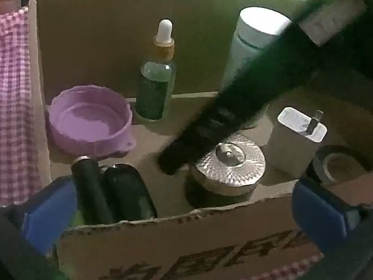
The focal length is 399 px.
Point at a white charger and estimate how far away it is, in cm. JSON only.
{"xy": [298, 134], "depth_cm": 32.4}
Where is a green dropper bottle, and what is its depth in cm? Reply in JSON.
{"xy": [157, 75], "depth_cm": 34.5}
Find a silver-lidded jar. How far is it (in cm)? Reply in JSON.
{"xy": [228, 163], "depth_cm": 29.0}
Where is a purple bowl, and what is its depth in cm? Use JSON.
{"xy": [89, 120], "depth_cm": 34.8}
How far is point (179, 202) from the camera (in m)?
0.30
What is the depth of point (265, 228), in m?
0.21
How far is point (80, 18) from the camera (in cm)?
32.5
